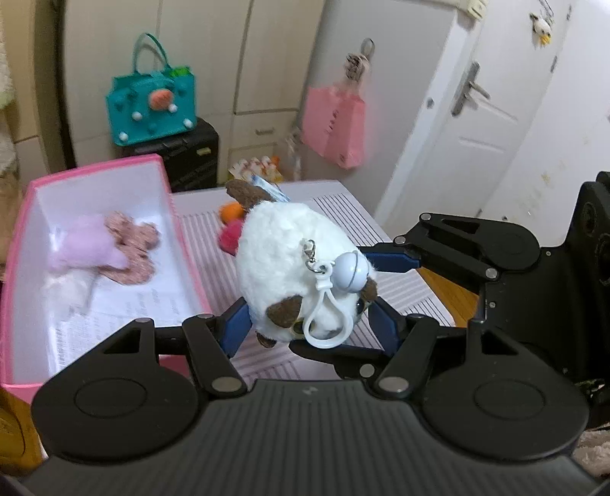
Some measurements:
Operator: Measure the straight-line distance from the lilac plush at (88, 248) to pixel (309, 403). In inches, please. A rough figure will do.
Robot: 13 inches
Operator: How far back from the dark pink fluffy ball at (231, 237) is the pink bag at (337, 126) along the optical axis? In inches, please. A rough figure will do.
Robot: 25 inches
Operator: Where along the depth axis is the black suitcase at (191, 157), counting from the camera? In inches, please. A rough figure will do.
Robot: 36 inches
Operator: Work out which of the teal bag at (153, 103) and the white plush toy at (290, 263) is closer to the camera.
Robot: the white plush toy
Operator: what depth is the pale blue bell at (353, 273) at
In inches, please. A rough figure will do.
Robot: 5 inches
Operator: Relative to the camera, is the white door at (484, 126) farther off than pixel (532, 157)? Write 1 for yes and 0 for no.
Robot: 0
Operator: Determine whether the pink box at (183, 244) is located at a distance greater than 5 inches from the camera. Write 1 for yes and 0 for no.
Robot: 1
